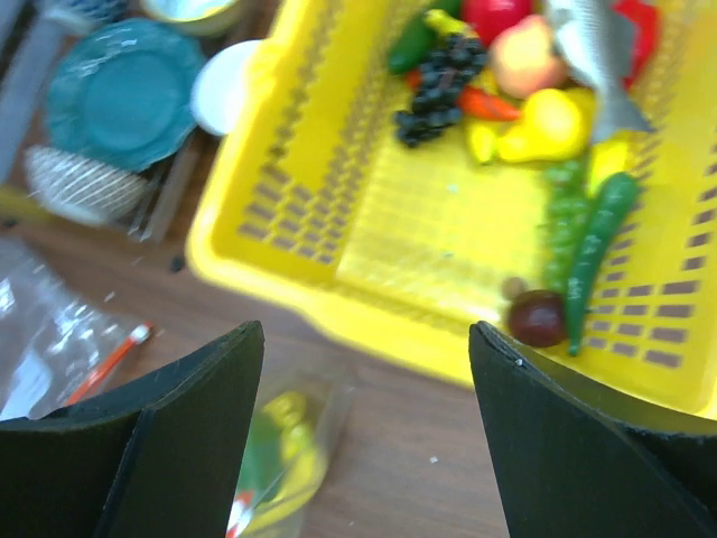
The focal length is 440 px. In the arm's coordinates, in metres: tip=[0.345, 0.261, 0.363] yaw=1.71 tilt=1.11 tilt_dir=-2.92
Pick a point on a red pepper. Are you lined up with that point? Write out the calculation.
Red pepper: pixel (489, 17)
Spot straight below the gripper: (396, 348)
Offset right in the image ≈ 0.086 m
Offset up in the image ≈ 0.349 m
Image right, in the arm's axes = (cos(yaw), sin(yaw)) = (cos(1.71), sin(1.71)) = (-0.139, 0.990)
Image up, in the arm's axes = (-sin(yaw), cos(yaw)) = (-0.990, -0.139)
Move = offset right × image right + offset up × image up = 0.086 × (-0.139, 0.990) + 0.349 × (-0.990, -0.139) = (-0.357, 0.037) m
Goal = tip + move = (0.345, 0.261) + (-0.357, 0.037) = (-0.012, 0.298) m
Distance to move = √((-0.357)² + 0.037²) = 0.359 m
Lined up (within 0.02 m)? 0.359 ≥ 0.02, so no
